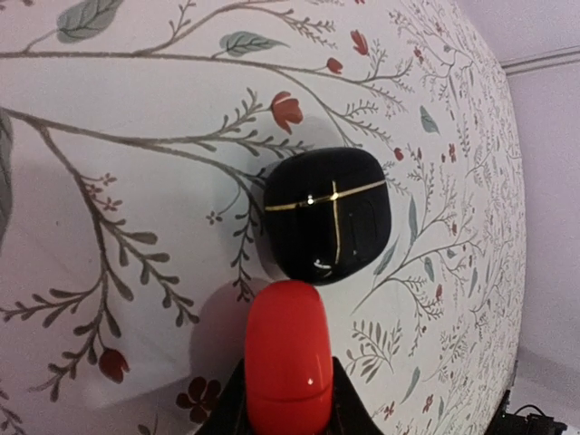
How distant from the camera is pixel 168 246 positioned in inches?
3.21

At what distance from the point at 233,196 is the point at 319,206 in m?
0.027

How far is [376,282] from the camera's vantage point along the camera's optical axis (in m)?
0.144

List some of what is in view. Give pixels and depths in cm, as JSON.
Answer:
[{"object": "glossy red pebble-shaped case", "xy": [288, 348], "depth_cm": 6.1}]

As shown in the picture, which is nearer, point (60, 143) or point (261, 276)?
point (60, 143)

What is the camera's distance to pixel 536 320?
1.790ft

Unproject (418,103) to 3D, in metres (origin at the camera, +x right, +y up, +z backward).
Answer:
(0.087, 0.073, -0.184)

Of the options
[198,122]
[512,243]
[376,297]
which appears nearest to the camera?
[198,122]

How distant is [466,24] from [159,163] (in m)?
0.454

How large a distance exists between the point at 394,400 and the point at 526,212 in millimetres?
642

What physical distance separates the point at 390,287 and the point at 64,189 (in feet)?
0.481

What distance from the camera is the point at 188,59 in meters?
0.086

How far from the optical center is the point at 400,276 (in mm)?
158

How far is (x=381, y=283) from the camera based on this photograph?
146mm

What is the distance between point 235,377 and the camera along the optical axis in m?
0.077

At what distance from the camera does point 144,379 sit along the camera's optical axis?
0.074 m

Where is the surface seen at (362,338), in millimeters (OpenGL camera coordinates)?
(36, -59, -136)

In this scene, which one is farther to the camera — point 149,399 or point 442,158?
point 442,158
